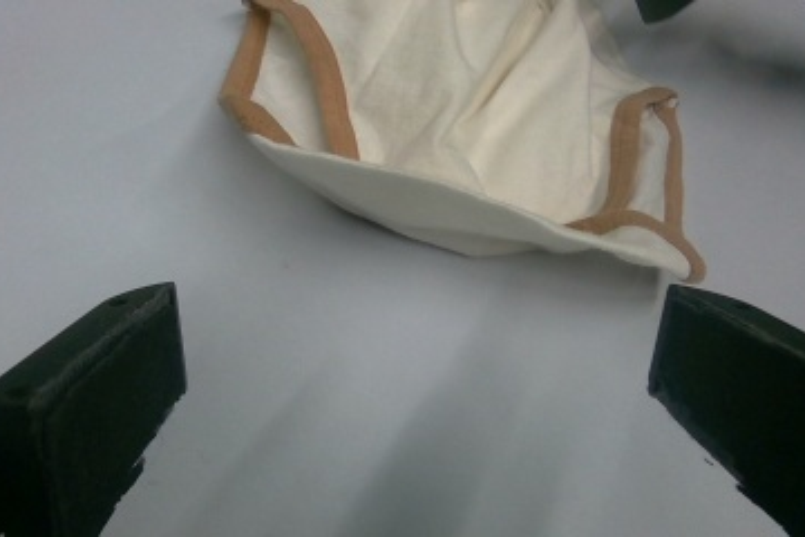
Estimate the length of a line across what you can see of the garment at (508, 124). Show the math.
True size ≈ 21.6 cm
Edge pixels: (223, 87), (679, 147)
Apparent size = sqrt((679 - 223)^2 + (147 - 87)^2) = 460 px
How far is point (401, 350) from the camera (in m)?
0.149
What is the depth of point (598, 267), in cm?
18.4
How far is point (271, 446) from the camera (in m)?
0.126
